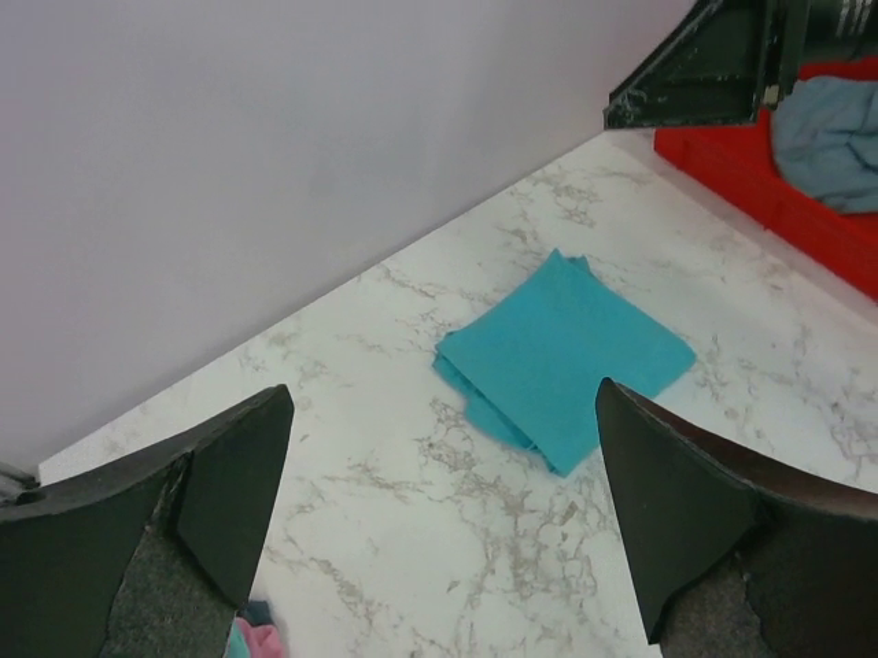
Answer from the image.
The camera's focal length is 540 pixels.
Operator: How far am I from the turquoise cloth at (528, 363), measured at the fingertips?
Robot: approx 43.0 centimeters
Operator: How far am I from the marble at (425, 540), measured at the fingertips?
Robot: approx 41.1 centimeters
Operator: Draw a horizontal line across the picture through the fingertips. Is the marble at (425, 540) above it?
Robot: no
